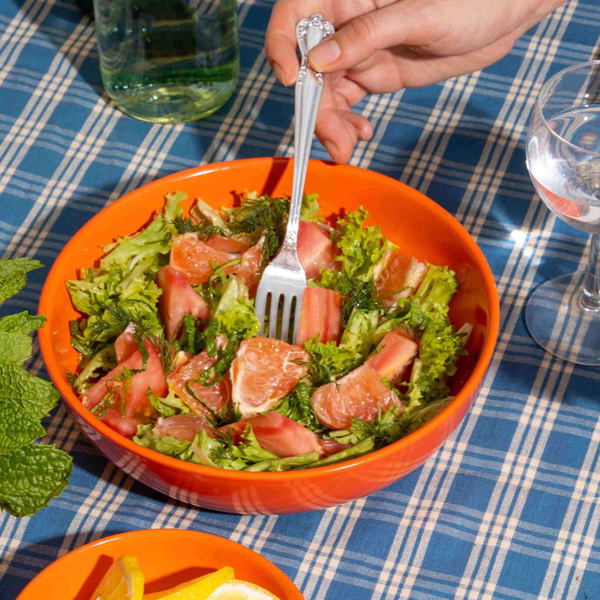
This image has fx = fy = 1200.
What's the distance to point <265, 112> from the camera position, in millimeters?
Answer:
About 830 mm.
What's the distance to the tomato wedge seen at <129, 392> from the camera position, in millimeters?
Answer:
About 618 mm.
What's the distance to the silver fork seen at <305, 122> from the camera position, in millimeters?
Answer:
About 665 mm.
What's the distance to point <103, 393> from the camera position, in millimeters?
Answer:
About 618 mm.
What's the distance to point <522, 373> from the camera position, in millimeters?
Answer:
About 677 mm.
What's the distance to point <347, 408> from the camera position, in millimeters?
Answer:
About 610 mm.
